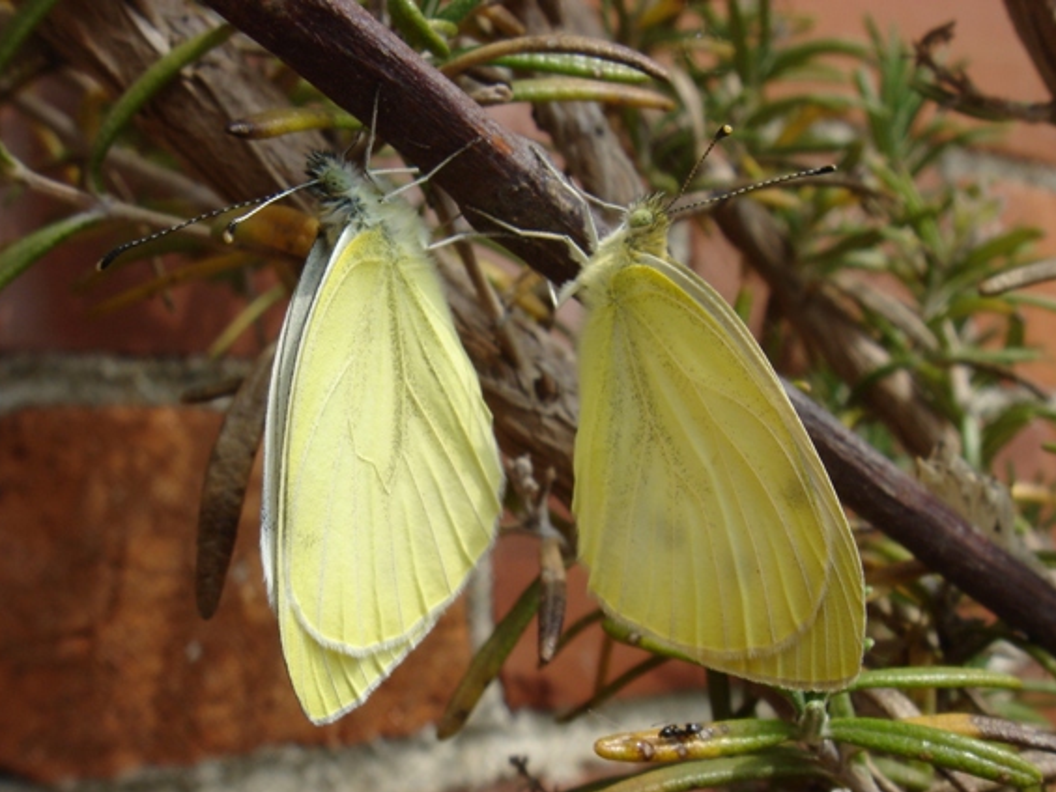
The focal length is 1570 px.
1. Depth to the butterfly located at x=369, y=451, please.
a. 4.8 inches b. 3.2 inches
b. 3.2 inches
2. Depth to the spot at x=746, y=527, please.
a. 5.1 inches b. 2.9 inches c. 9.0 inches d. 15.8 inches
b. 2.9 inches
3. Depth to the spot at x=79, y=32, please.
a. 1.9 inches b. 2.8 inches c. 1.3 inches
b. 2.8 inches
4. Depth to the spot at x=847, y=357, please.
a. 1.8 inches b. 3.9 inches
b. 3.9 inches
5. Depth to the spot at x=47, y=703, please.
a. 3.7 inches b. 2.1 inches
a. 3.7 inches
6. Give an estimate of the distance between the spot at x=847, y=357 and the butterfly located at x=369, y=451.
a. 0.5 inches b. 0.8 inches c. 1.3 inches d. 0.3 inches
c. 1.3 inches
